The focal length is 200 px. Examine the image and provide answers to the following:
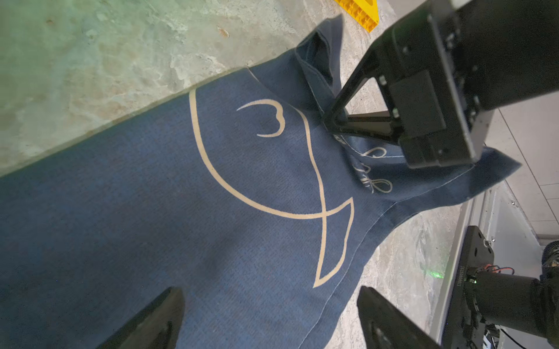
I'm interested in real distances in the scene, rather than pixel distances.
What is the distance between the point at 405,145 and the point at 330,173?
8.2 cm

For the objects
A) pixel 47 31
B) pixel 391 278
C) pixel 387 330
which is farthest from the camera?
pixel 391 278

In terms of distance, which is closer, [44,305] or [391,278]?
[44,305]

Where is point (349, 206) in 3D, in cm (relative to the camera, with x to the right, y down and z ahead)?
(7.8, 2.9, 20.5)

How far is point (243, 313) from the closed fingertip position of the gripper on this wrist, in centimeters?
6.7

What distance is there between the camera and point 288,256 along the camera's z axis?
0.164m

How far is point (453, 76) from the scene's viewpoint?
0.305ft

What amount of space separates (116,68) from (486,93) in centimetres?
21.6

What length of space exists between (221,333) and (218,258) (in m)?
0.046

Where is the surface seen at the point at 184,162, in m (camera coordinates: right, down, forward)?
(-0.065, -0.010, 0.141)

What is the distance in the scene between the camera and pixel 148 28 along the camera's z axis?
0.145m

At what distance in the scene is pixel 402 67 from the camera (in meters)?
0.100

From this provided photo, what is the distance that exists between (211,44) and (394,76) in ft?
0.473

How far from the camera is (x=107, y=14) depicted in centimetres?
13.4

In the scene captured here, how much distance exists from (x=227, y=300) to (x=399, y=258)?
0.678 feet

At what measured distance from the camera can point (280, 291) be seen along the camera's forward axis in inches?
6.16

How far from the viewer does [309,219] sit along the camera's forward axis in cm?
18.0

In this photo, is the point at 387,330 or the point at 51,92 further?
the point at 51,92

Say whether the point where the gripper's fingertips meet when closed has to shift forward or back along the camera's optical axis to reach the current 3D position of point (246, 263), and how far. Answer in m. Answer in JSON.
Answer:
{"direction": "forward", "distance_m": 0.054}

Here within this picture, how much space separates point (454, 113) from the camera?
98 mm

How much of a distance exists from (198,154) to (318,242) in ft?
0.412

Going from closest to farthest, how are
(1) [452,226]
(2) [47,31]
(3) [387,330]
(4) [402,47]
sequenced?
(3) [387,330], (4) [402,47], (2) [47,31], (1) [452,226]

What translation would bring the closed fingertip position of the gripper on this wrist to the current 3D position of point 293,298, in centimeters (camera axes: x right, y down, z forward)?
(1.5, 4.3, 6.5)

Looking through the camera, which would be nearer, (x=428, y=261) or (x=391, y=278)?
(x=391, y=278)

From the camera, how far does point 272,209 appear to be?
166 mm

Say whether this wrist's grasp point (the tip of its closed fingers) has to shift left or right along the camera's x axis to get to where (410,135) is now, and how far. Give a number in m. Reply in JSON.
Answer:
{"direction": "right", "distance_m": 0.081}

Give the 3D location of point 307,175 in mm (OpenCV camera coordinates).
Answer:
(30, -1, 187)
